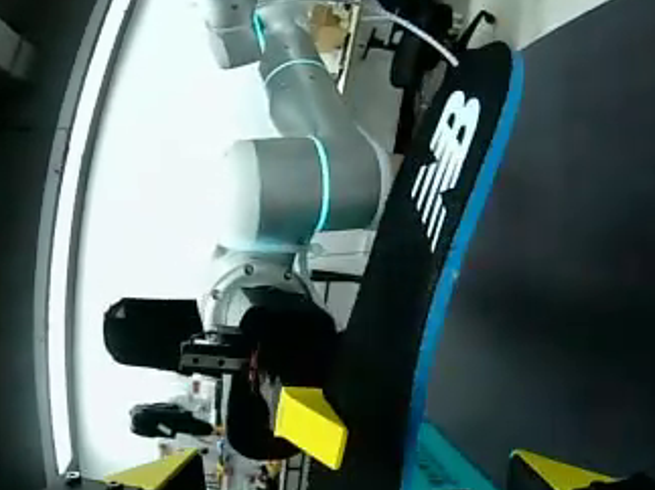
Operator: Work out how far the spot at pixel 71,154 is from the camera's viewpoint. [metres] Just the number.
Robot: 2.58
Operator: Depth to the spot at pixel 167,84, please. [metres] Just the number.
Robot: 3.04
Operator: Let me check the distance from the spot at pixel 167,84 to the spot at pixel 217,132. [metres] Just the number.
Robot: 0.61
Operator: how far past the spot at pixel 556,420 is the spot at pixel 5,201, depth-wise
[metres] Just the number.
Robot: 2.07
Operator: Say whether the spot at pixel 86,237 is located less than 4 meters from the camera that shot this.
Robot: yep
